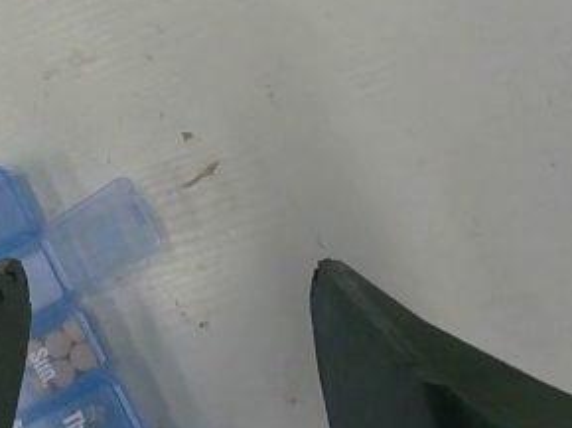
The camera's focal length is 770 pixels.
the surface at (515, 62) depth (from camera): 30.9cm
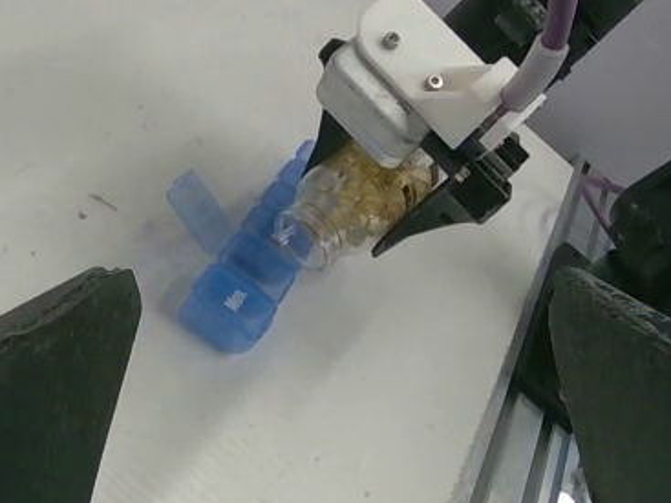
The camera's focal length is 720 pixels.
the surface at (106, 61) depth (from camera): 43.1cm
